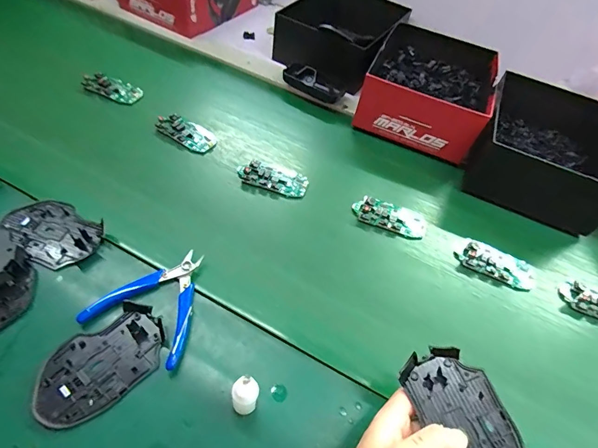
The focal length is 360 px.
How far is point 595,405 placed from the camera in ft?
1.249

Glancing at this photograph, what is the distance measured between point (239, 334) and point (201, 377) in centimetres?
5.3

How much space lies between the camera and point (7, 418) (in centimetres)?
30.7

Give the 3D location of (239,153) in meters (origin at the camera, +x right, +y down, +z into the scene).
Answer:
(-0.090, -0.107, 0.548)

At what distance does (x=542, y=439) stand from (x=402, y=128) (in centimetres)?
42.7

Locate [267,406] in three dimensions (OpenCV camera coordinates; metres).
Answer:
(-0.029, 0.170, 0.337)

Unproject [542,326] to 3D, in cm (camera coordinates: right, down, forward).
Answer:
(28.6, 12.1, 42.8)

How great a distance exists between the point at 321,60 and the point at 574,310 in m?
0.587

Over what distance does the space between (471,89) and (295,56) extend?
0.334 meters

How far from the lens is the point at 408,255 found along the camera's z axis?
1.532ft

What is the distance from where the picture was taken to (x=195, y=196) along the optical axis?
1.581ft

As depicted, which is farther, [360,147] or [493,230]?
[360,147]

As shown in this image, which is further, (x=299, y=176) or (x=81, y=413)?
(x=299, y=176)

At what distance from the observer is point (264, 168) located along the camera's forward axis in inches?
20.35

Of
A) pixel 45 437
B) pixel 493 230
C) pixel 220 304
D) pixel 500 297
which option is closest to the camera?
pixel 45 437

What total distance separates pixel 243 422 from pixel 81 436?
133 mm

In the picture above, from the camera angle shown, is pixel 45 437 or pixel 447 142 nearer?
pixel 45 437

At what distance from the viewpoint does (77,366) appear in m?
0.334

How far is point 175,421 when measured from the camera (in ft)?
1.050

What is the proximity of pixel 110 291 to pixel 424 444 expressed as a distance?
0.317 metres

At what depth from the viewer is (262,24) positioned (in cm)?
76.3

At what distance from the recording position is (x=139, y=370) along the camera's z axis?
0.337 metres

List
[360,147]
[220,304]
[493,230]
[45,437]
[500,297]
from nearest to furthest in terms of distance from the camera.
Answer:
[45,437], [220,304], [500,297], [493,230], [360,147]
